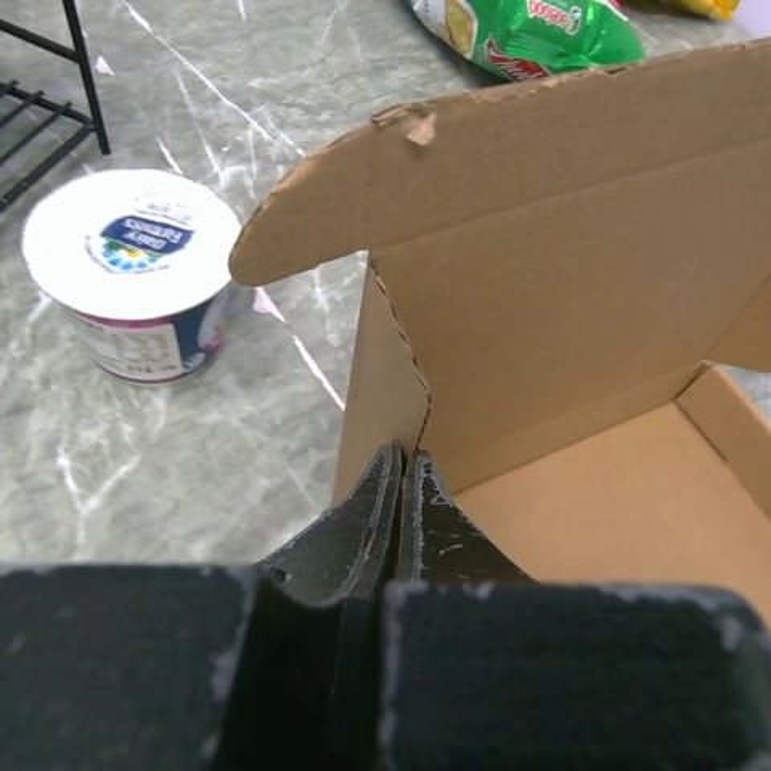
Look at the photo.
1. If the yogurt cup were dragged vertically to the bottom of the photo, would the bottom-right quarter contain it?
no
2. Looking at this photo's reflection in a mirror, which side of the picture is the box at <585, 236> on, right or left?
left
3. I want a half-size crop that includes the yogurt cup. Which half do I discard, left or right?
right
